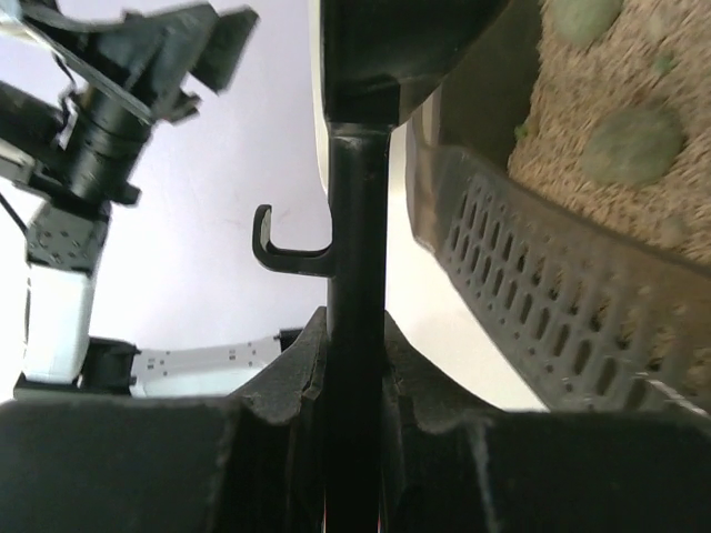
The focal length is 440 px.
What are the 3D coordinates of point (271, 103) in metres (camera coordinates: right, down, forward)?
(-0.163, -0.303, 0.807)

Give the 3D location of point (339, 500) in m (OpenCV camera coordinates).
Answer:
(-0.004, 0.052, 0.096)

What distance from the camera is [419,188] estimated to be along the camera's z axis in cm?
22.4

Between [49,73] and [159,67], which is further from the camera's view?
[49,73]

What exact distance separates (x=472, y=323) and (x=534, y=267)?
209 mm

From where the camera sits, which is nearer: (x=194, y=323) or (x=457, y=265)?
(x=457, y=265)

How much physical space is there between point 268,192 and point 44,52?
0.421 metres

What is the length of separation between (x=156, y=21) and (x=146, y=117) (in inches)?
2.45

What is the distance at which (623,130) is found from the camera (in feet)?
0.537

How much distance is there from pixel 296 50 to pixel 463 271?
726 mm

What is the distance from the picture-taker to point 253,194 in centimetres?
85.3

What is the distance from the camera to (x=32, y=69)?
707 mm

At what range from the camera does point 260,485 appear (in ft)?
0.177

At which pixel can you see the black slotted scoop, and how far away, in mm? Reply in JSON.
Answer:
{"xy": [358, 211], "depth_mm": 86}

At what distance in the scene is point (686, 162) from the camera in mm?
152

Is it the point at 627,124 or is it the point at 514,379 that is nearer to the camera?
the point at 627,124

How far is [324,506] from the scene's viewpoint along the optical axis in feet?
0.316

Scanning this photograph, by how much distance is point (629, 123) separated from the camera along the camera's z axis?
164 mm
